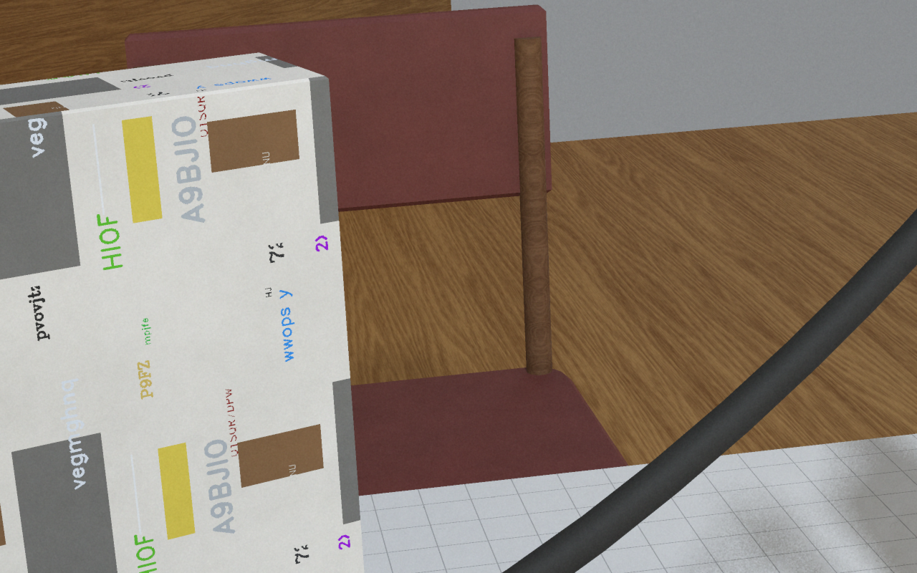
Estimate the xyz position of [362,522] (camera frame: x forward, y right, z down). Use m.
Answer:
(0.865, -0.049, 0.122)

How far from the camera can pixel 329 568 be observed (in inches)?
20.32

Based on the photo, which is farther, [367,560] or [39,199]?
[367,560]

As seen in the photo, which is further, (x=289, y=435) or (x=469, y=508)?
(x=469, y=508)

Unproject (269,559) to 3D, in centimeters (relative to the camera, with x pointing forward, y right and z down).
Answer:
(50.6, -5.7, 8.2)

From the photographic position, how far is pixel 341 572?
0.519 meters

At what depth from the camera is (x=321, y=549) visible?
51.3 centimetres

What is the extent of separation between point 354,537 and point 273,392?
57mm

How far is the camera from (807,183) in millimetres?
4373

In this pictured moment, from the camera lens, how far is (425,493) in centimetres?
89.5

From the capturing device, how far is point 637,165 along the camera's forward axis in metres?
4.647

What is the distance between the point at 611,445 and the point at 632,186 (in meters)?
2.872

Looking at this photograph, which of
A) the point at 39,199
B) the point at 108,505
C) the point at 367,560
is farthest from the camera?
the point at 367,560

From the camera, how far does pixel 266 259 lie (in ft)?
1.578

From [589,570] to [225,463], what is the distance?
34.7cm

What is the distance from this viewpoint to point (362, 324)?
3.437m

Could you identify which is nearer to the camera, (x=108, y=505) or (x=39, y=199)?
(x=39, y=199)

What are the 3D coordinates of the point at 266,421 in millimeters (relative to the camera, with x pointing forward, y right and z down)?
(494, -57, 40)

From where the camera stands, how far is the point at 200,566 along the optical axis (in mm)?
496

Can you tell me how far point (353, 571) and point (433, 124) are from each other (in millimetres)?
1215

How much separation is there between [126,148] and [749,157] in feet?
14.189

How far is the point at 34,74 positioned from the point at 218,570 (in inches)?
163.06

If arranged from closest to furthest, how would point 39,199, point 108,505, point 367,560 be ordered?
point 39,199, point 108,505, point 367,560
